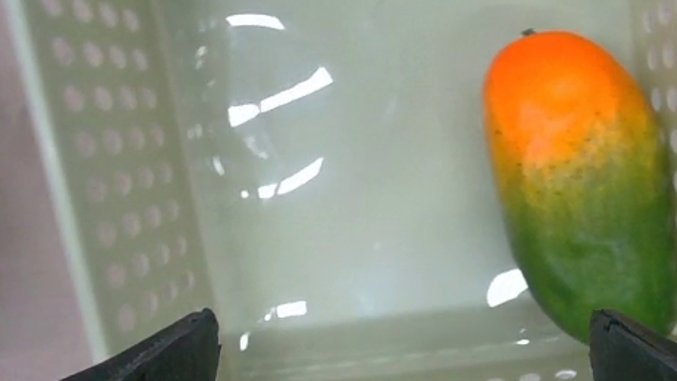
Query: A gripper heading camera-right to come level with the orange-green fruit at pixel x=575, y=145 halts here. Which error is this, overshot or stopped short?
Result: Stopped short
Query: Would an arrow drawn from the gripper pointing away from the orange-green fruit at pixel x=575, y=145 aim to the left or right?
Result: Left
